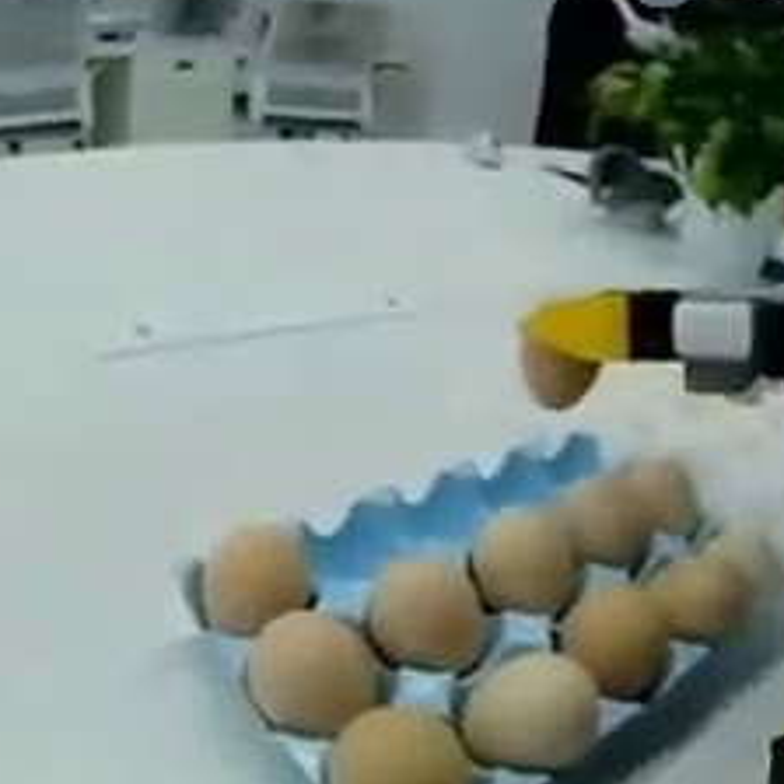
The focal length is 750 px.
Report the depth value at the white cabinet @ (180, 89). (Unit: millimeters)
2412 millimeters.
